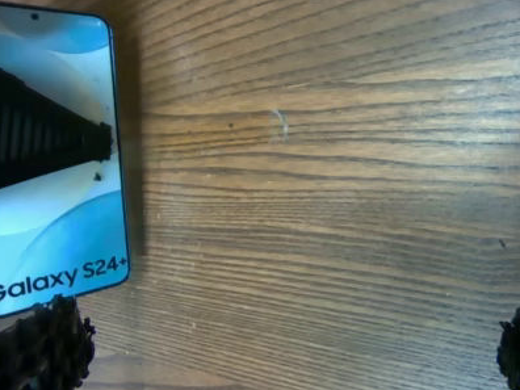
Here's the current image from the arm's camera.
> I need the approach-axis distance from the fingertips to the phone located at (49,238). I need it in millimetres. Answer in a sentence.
To be level with the phone located at (49,238), the gripper must still advance 121 millimetres.
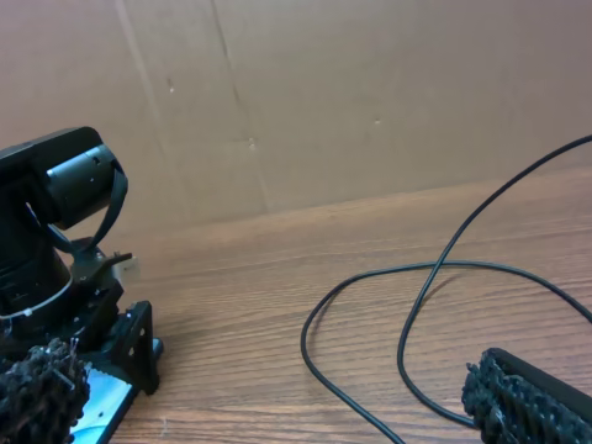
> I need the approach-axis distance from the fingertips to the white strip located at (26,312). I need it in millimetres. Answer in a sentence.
To be level with the white strip located at (26,312), the gripper must still advance 160 millimetres.
